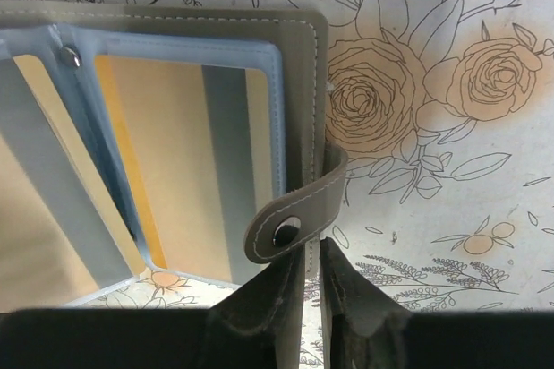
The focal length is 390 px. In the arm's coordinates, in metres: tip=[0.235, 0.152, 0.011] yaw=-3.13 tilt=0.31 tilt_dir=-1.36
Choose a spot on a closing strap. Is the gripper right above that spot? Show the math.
Closing strap: at (305, 210)
Where the gripper would land: (312, 231)
Gap right in the picture ≈ -0.001 m
Gap up in the picture ≈ 0.028 m
Picture right, in the arm's axes = (cos(yaw), sin(yaw)) = (cos(-3.13), sin(-3.13)) = (-1.000, -0.012)
Picture up, in the arm's axes = (-sin(yaw), cos(yaw)) = (0.012, -1.000)
Move = gap right × picture right + gap up × picture up = -0.001 × (-1.000, -0.012) + 0.028 × (0.012, -1.000) = (0.001, -0.028) m
Goal = tip + move = (0.235, 0.152) + (0.001, -0.028) = (0.236, 0.124) m
Distance to move = √(0.001² + (-0.028)²) = 0.028 m
Lined up (within 0.02 m)? 0.028 ≥ 0.02, so no
